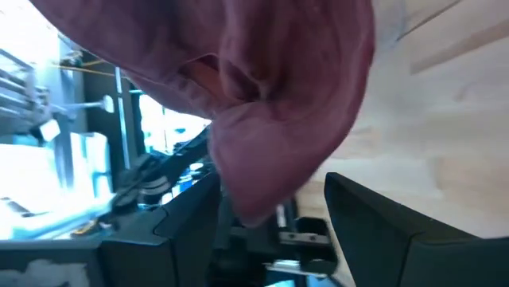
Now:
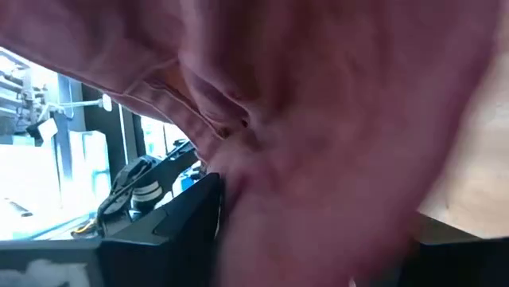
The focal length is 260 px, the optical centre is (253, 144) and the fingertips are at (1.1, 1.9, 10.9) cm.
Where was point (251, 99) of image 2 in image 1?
[264, 78]
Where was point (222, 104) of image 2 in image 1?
[241, 84]
